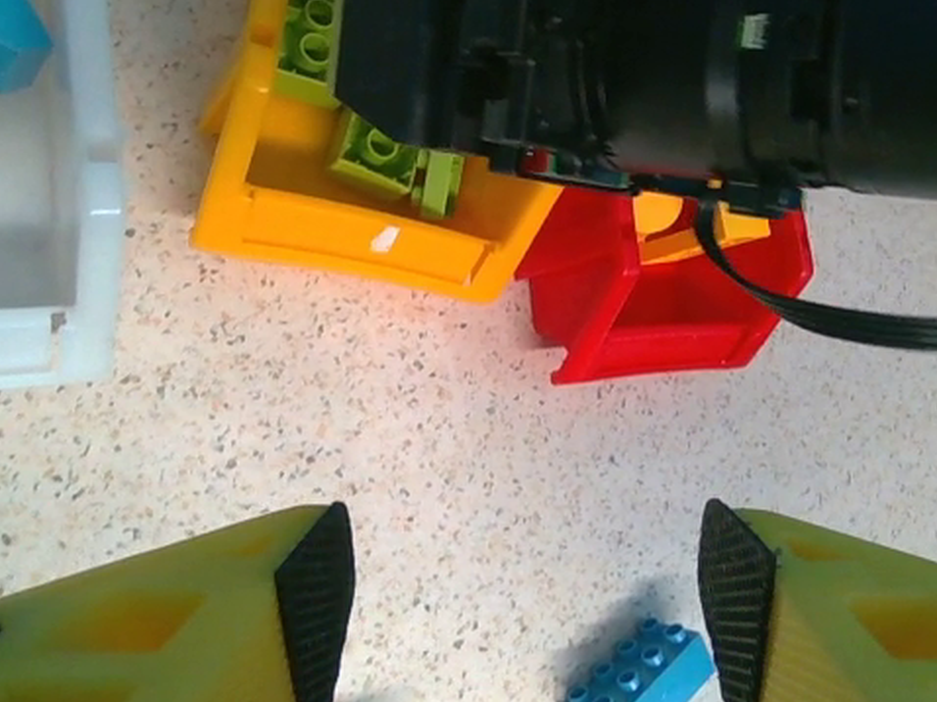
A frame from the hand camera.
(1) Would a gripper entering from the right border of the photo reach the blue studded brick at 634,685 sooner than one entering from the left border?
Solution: Yes.
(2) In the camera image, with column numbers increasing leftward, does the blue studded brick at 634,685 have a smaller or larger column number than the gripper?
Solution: Smaller.
